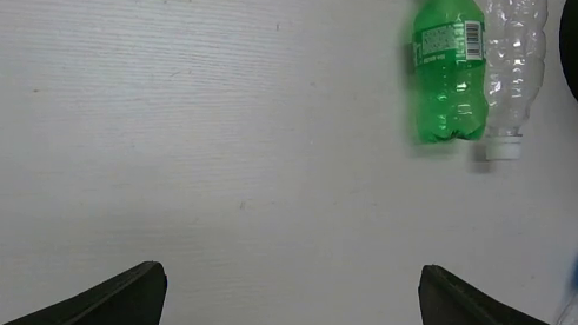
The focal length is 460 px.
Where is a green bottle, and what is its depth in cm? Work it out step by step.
Location: (449, 24)
Edge pixels: (413, 48), (483, 44)
Size in pixels = √((483 − 413)² + (48 − 44)²) = 70 px
Physical size ≈ 5.7 cm
Distance = focal length × physical size ÷ size in pixels = 460 × 5.7 ÷ 70 = 37.5 cm
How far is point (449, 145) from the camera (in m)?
0.449
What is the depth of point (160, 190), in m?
0.362
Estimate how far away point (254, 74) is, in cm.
37.9
